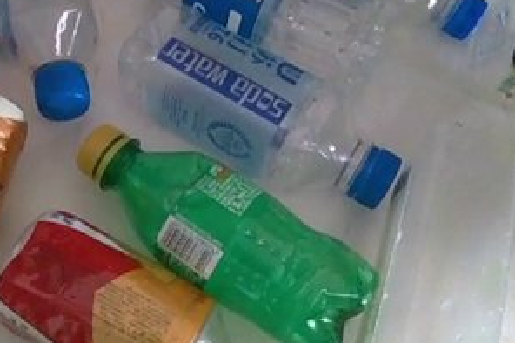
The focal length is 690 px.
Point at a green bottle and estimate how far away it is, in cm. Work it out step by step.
Location: (213, 227)
Edge pixels: (83, 142), (349, 318)
Span in the image = sqrt((349 - 83)^2 + (318 - 142)^2) = 319 px
Physical span: about 15.7 cm
Distance from the camera = focal length * physical span / span in the image = 690 * 15.7 / 319 = 34.0 cm
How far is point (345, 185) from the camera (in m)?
0.366
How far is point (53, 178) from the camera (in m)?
0.385
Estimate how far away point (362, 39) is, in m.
0.387
